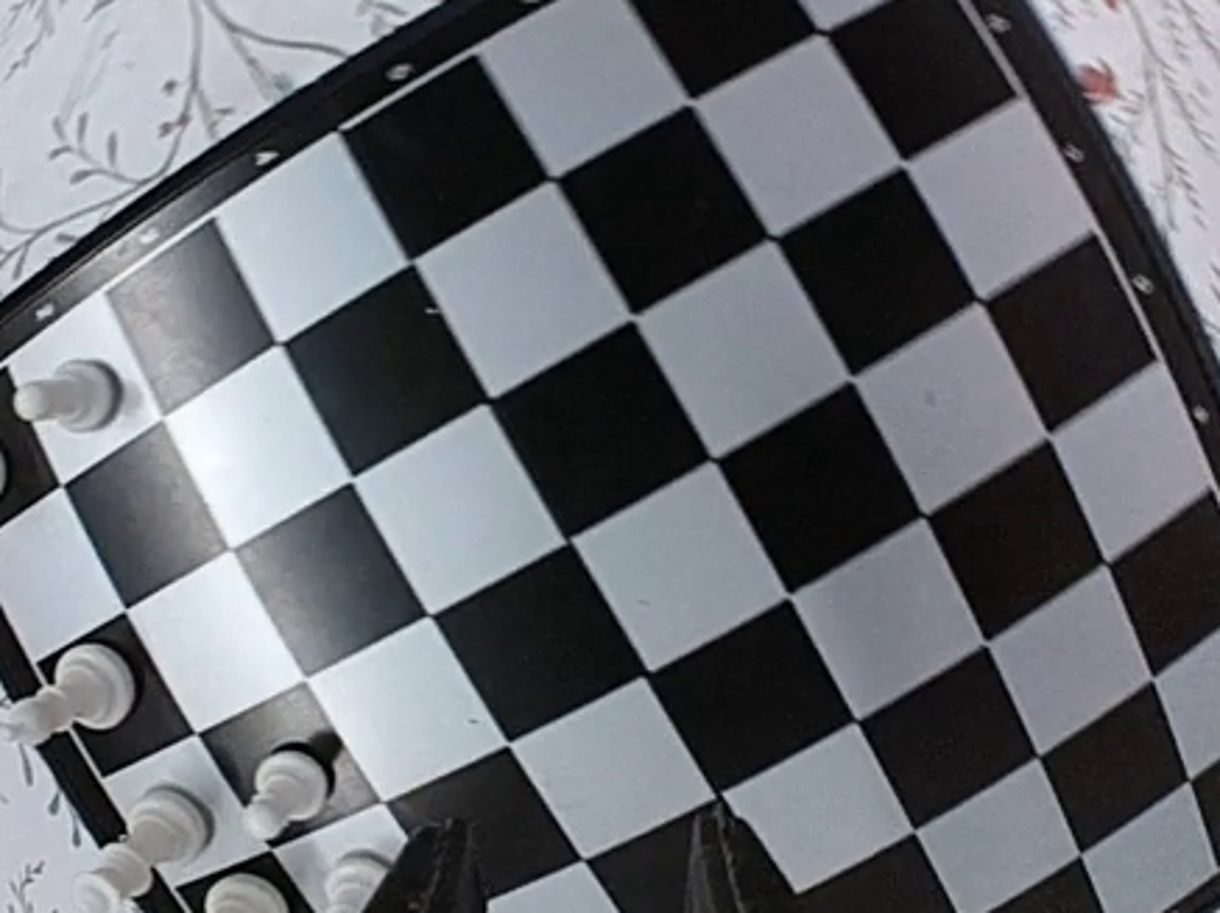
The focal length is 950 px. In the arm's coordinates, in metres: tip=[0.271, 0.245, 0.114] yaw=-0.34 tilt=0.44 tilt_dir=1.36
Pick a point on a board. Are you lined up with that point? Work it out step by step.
Board: pixel (677, 392)
Spot straight below the gripper: (604, 635)
Error right in the image ≈ 0.015 m
Error up in the image ≈ 0.048 m
Image right, in the arm's axes = (cos(yaw), sin(yaw)) = (cos(-0.34), sin(-0.34)) = (0.943, -0.333)
Image up, in the arm's axes = (-sin(yaw), cos(yaw)) = (0.333, 0.943)
Move = error right × image right + error up × image up = 0.015 × (0.943, -0.333) + 0.048 × (0.333, 0.943) = (0.030, 0.040) m
New position = tip + move = (0.271, 0.245) + (0.030, 0.040) = (0.301, 0.285) m
Distance to move = √(0.030² + 0.040²) = 0.050 m
Lined up (within 0.02 m)? 0.050 ≥ 0.02, so no
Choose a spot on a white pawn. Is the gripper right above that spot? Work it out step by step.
White pawn: pixel (93, 688)
Spot straight below the gripper: (604, 635)
Error right in the image ≈ -0.111 m
Error up in the image ≈ -0.014 m
Image right, in the arm's axes = (cos(yaw), sin(yaw)) = (cos(-0.34), sin(-0.34)) = (0.943, -0.333)
Image up, in the arm's axes = (-sin(yaw), cos(yaw)) = (0.333, 0.943)
Move = error right × image right + error up × image up = -0.111 × (0.943, -0.333) + (-0.014) × (0.333, 0.943) = (-0.109, 0.024) m
New position = tip + move = (0.271, 0.245) + (-0.109, 0.024) = (0.162, 0.269) m
Distance to move = √((-0.109)² + 0.024²) = 0.112 m
Lined up (within 0.02 m)? 0.112 ≥ 0.02, so no
